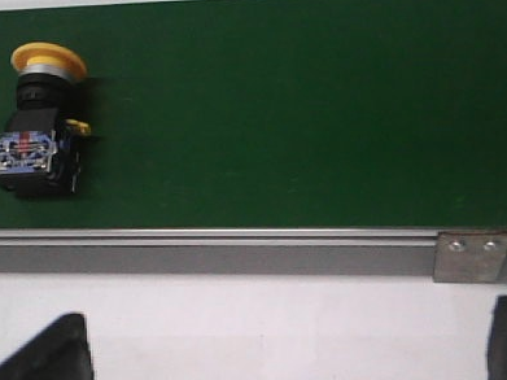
<question>Straight-line distance, gripper fingertips to the metal bracket @ <467, 257> in inches? Roughly is fine.</question>
<answer>approximately 9 inches</answer>
